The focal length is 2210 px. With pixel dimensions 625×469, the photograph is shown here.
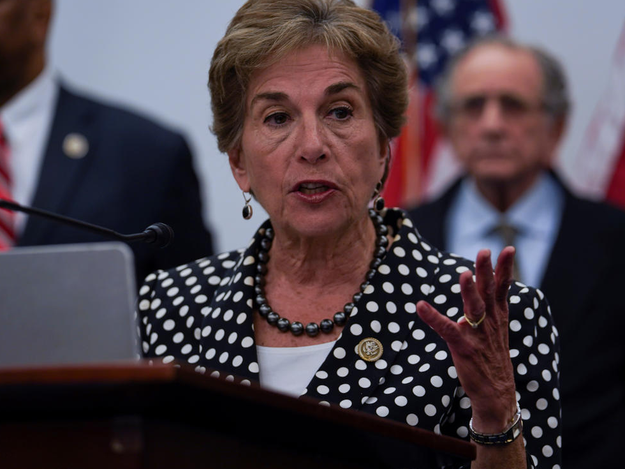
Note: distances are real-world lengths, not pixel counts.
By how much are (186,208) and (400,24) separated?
3.09 m

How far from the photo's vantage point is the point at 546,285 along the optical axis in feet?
25.7

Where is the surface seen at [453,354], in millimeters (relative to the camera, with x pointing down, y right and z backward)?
(194, 228, -3569)

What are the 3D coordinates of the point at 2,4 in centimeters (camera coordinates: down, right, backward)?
(-78, -105, -746)

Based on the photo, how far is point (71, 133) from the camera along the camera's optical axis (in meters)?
7.51

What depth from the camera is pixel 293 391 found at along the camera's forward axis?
4466 mm

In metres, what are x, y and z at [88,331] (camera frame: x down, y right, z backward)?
(0.12, -0.29, -2.82)

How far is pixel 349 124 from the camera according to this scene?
4.66 m

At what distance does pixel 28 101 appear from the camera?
7607 millimetres

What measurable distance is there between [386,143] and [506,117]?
4.26 meters

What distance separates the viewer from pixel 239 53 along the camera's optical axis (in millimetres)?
4684

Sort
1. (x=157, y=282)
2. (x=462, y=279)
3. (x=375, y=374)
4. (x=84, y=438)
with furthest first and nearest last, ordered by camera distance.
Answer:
(x=157, y=282) → (x=375, y=374) → (x=462, y=279) → (x=84, y=438)

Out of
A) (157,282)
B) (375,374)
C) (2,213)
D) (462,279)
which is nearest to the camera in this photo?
(462,279)

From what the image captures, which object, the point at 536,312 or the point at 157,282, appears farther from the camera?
the point at 157,282

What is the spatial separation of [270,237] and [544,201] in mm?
3809

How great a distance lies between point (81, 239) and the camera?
7.03m

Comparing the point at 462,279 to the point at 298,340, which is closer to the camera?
the point at 462,279

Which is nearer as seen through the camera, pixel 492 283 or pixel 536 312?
pixel 492 283

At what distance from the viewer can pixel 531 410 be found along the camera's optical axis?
4.24 m

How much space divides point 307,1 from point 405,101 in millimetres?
360

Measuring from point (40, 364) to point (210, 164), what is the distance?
8065 millimetres

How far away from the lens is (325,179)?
454 cm

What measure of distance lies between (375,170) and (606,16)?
5411 millimetres
